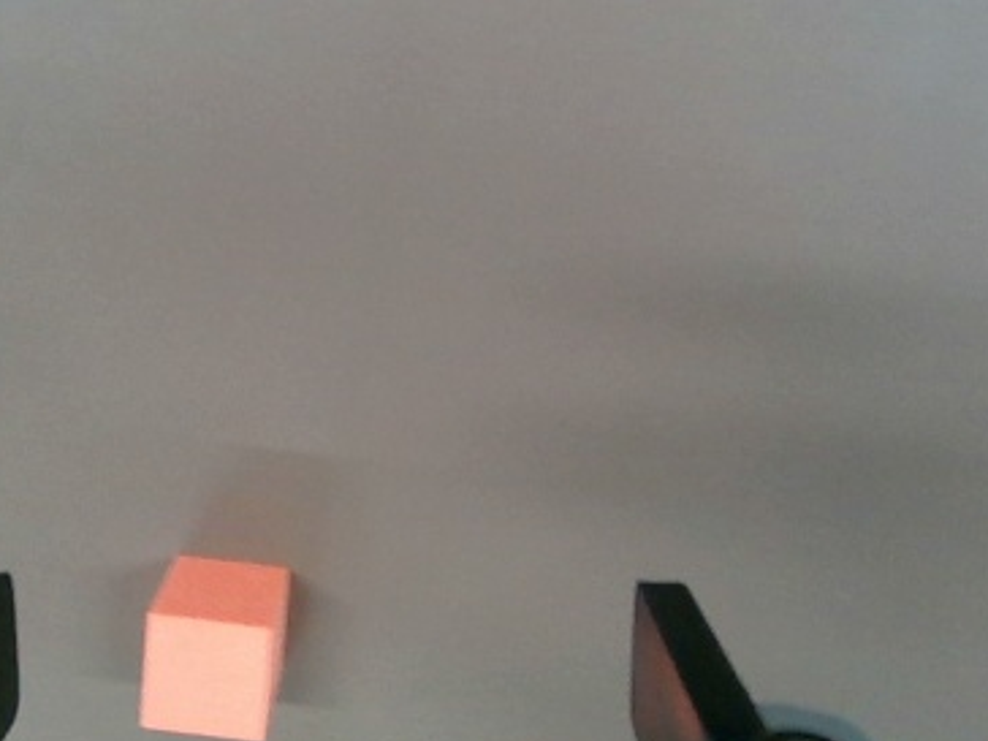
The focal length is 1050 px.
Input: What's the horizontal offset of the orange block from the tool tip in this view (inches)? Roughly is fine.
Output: 3 in left
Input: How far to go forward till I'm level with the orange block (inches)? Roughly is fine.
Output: 13 in
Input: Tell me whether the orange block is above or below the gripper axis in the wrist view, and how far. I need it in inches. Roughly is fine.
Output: 7 in down
